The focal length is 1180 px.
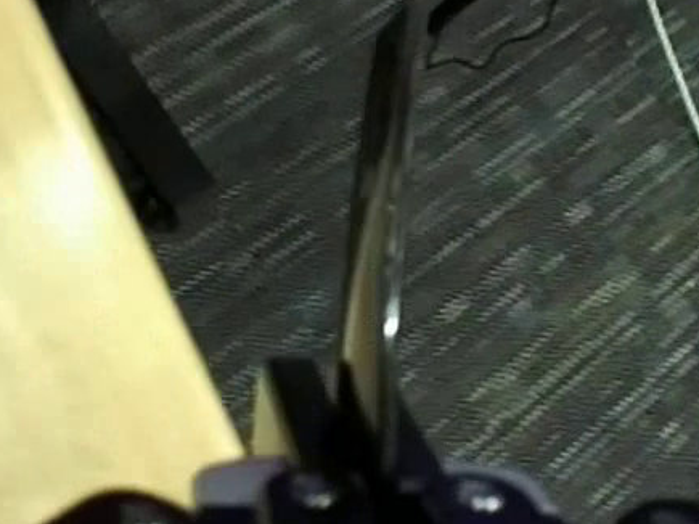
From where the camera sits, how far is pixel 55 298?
8.78 inches

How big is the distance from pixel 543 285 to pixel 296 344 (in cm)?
36.3

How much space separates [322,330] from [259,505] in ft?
4.142

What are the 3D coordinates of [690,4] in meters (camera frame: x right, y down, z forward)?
(0.461, -0.357, 1.786)

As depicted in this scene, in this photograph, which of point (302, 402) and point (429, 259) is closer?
point (302, 402)

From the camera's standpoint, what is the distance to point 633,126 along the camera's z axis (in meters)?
1.686

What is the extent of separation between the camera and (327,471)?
5.33 inches

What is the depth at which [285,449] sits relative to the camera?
0.146 meters

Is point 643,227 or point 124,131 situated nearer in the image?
point 124,131

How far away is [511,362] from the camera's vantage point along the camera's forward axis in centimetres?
151.4

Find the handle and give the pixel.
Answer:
[375,217]

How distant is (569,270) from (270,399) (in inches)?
57.19

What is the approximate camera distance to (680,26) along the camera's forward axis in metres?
1.768

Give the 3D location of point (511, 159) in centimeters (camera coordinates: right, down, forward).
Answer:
(20.0, -13.0, 158.8)

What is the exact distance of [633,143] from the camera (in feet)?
5.512

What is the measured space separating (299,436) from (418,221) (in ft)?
4.479

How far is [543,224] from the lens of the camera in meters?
1.585

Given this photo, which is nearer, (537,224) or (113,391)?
(113,391)
